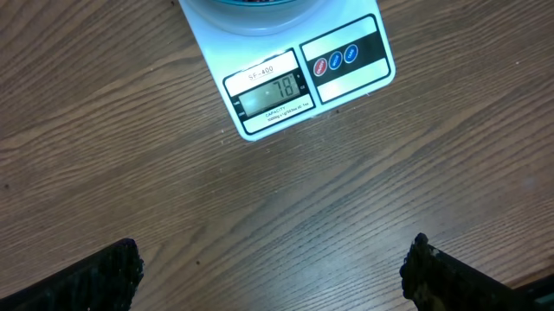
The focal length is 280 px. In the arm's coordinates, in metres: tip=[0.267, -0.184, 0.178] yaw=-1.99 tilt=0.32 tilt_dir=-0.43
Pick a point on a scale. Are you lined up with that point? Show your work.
Scale: at (290, 60)
Where the gripper would land: (276, 164)
Error right in the picture: about 0.011 m
Error up in the picture: about 0.096 m
Picture right, in the arm's axes = (cos(yaw), sin(yaw)) = (cos(-1.99), sin(-1.99)) = (-0.407, -0.913)
Picture up, in the arm's axes = (-sin(yaw), cos(yaw)) = (0.913, -0.407)
Move = error right * picture right + error up * picture up = 0.011 * (-0.407, -0.913) + 0.096 * (0.913, -0.407) = (0.083, -0.049) m
Goal = tip + move = (0.267, -0.184) + (0.083, -0.049) = (0.350, -0.233) m
Length of the move = sqrt(0.083^2 + (-0.049)^2) = 0.096 m
Lined up (within 0.02 m)? 0.096 >= 0.02, so no
